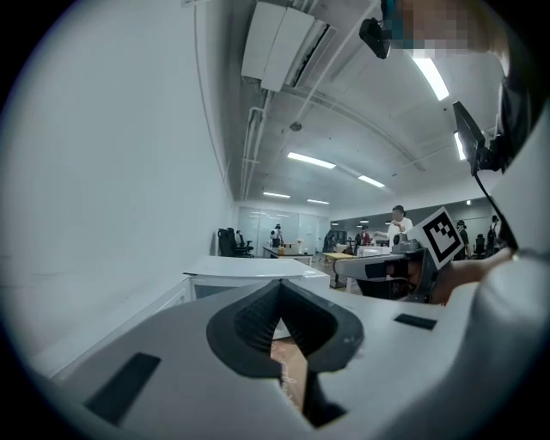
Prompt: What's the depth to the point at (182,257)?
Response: 1029 mm.

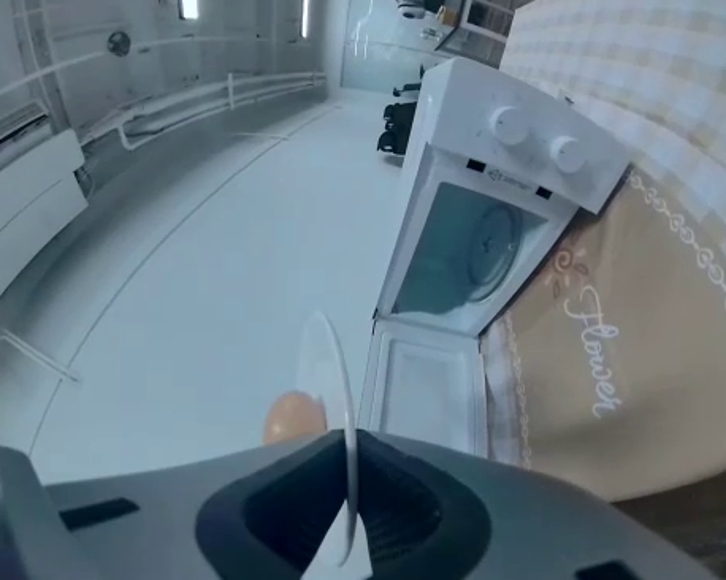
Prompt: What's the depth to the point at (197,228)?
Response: 1170 mm.

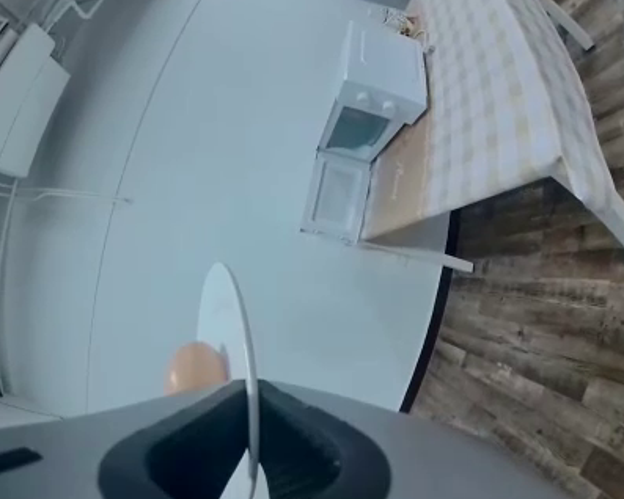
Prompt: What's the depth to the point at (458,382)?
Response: 1158 mm.

